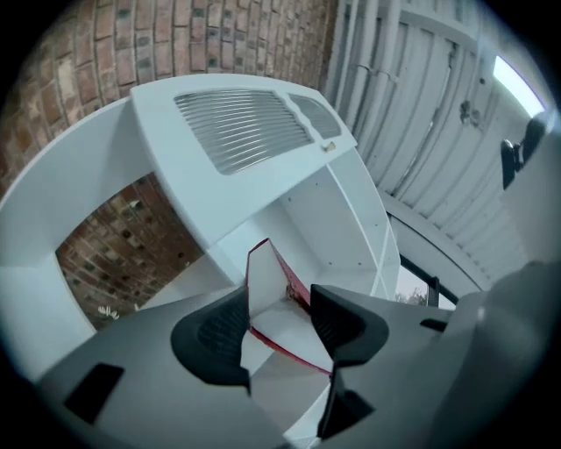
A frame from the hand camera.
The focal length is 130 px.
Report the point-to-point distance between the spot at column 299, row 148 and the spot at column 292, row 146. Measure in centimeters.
1.6cm.
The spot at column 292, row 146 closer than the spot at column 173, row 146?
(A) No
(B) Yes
A
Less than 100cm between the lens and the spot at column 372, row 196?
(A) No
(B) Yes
B
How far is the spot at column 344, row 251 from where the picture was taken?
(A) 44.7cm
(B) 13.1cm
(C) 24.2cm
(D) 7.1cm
A
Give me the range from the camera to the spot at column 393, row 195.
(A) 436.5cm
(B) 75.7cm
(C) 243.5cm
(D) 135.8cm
D
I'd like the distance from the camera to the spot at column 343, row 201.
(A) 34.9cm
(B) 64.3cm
A
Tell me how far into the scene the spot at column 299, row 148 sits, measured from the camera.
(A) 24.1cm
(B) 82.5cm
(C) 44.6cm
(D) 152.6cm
A
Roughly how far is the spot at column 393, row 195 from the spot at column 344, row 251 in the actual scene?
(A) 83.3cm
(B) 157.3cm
B
